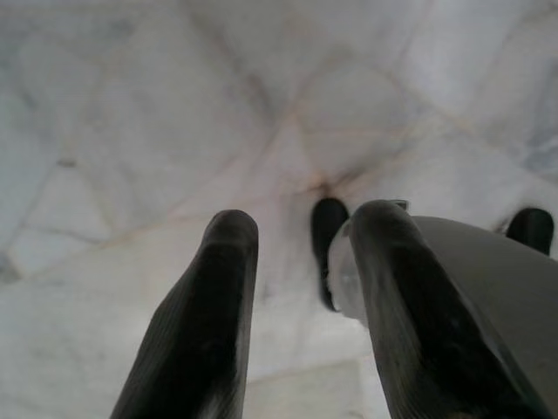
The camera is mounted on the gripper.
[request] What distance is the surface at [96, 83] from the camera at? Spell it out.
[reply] twenty-four inches
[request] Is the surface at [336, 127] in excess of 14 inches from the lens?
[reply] yes
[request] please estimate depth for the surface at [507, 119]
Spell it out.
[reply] twenty-four inches
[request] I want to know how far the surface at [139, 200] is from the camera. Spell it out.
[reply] twenty-five inches
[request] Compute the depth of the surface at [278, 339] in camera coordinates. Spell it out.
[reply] twenty-six inches
